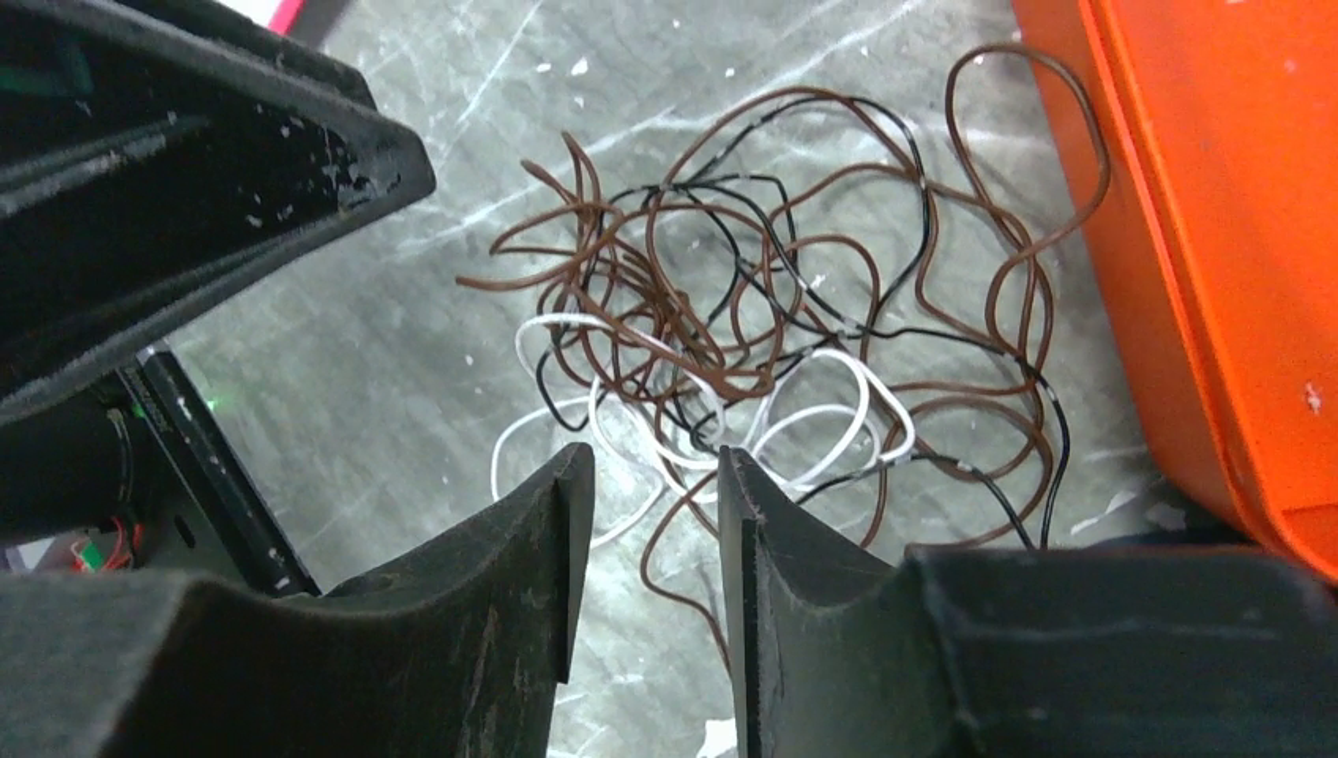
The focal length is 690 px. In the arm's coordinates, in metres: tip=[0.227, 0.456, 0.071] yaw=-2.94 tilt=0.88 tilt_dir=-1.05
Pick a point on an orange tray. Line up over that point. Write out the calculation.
Orange tray: pixel (1210, 71)
Spot straight below the gripper: (733, 428)
Error right in the image ≈ 0.115 m
Error up in the image ≈ 0.088 m
Image right, in the arm's axes = (cos(yaw), sin(yaw)) = (cos(-2.94), sin(-2.94)) = (-0.980, -0.200)
Image up, in the arm's axes = (-sin(yaw), cos(yaw)) = (0.200, -0.980)
Move = error right × image right + error up × image up = 0.115 × (-0.980, -0.200) + 0.088 × (0.200, -0.980) = (-0.095, -0.109) m
Goal = tip + move = (0.227, 0.456) + (-0.095, -0.109) = (0.132, 0.347) m
Length of the move = √((-0.095)² + (-0.109)²) = 0.145 m
Lined up before the move (within 0.02 m)? 0.145 ≥ 0.02, so no
